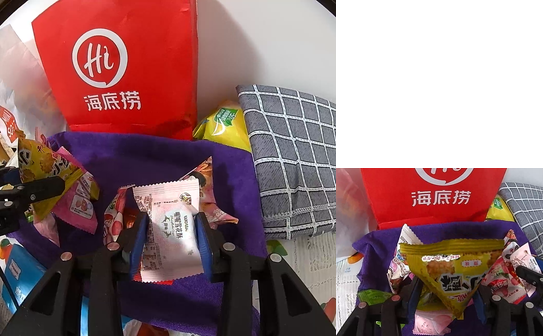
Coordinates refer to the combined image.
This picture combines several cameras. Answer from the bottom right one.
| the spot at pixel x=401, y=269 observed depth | 13.9 cm |
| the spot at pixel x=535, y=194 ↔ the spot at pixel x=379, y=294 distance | 50.4 cm |
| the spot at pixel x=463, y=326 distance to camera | 14.8 cm |
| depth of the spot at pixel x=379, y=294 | 11.9 cm |
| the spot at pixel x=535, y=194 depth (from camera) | 27.1 cm |
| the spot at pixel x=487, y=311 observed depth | 6.8 cm |
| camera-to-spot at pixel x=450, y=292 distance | 8.1 cm |
